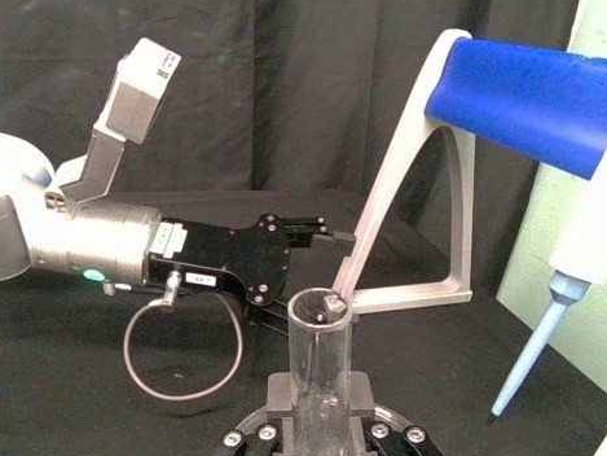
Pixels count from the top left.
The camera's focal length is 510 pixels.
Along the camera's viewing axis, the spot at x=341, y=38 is 29.9 inches out.
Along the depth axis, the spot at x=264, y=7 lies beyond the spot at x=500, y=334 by 7.6 inches.
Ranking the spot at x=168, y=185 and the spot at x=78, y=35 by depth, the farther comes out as the spot at x=168, y=185.
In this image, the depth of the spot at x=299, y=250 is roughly 25.5 inches.
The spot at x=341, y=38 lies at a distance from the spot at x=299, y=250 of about 13.3 inches.
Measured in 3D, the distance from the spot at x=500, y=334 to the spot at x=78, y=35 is 25.3 inches.
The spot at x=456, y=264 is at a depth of 22.5 inches.
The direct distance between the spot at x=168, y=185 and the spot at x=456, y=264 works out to 18.1 inches.
